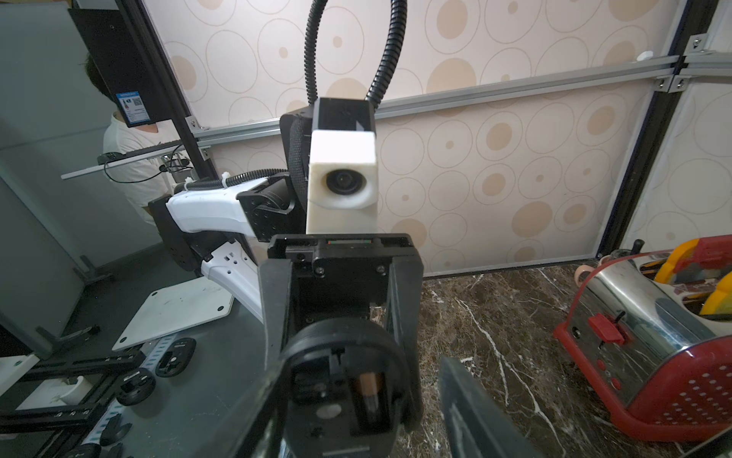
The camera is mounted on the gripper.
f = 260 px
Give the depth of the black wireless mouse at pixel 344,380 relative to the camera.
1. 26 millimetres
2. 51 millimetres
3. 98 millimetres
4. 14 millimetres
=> 3
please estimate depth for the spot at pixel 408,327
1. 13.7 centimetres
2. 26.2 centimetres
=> 1
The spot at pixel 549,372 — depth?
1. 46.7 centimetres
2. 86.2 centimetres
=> 1
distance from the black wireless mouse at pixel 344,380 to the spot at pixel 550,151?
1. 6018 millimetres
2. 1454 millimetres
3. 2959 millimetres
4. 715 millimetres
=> 4
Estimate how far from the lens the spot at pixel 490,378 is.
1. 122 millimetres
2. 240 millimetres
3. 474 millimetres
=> 3
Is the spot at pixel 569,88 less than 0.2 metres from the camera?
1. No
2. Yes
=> 1
